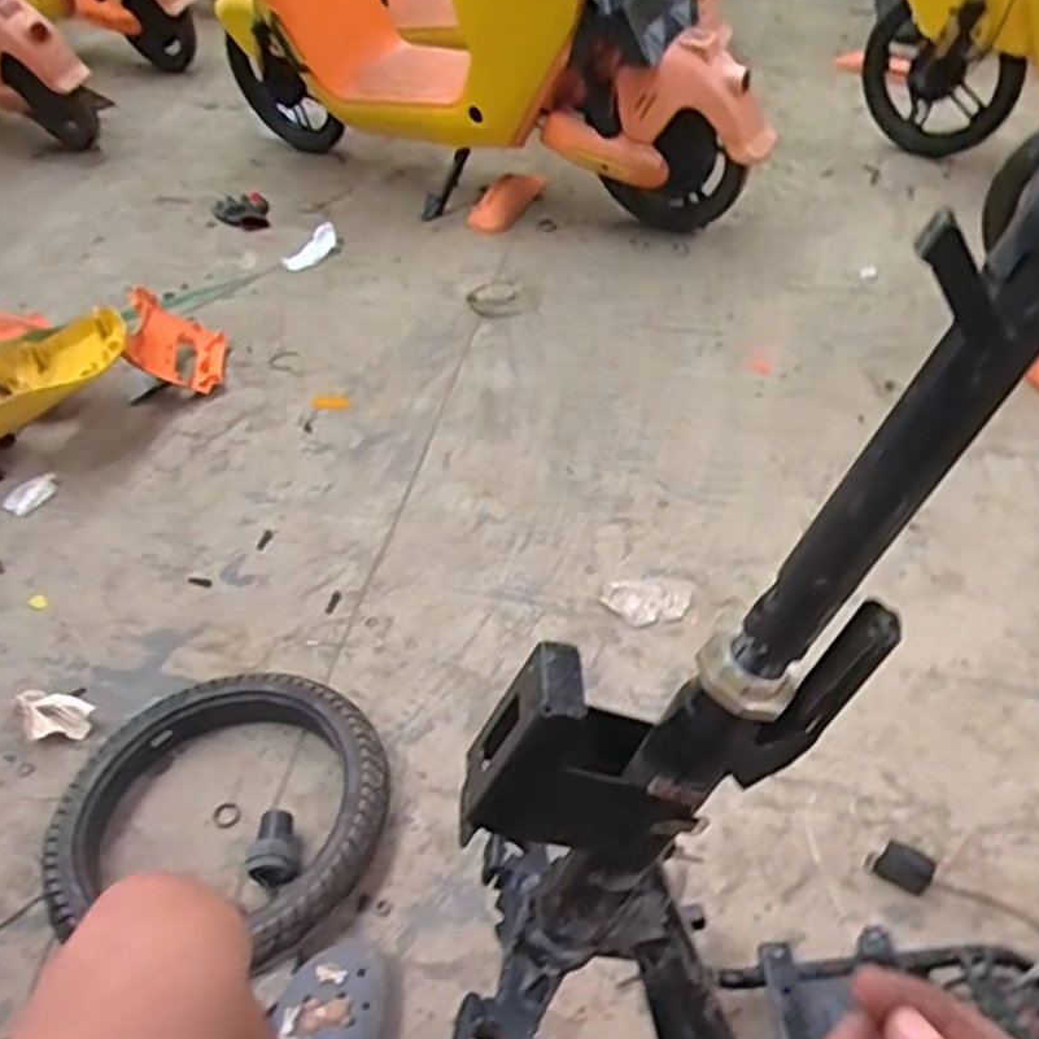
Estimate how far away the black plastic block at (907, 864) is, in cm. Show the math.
Edge pixels: (874, 857), (931, 885)
Actual size ≈ 6.4 cm
Size in pixels = √((931 - 874)² + (885 - 857)²) = 64 px
Focal length ≈ 880 px
Distance from the camera = focal length × actual size / size in pixels = 880 × 6.4 / 64 = 88.0 cm
